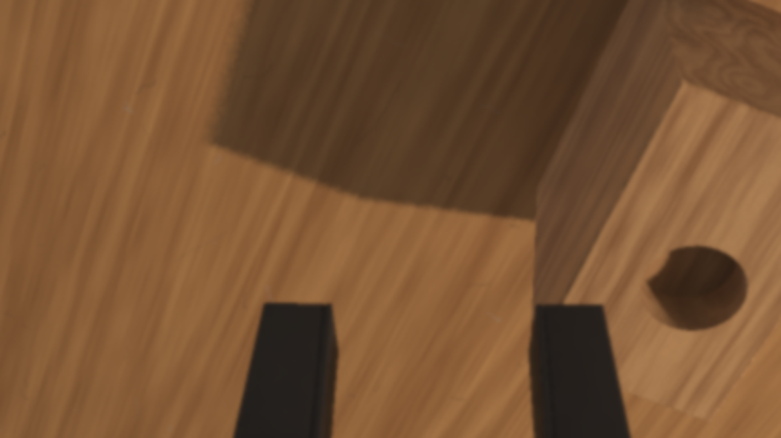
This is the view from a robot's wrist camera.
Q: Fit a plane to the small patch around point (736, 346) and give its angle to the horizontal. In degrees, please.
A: 0
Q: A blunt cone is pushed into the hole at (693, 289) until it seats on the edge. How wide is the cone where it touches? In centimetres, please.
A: 2.1
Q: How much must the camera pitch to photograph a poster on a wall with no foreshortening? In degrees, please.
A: 56
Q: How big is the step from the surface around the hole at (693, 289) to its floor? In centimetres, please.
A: 1.1
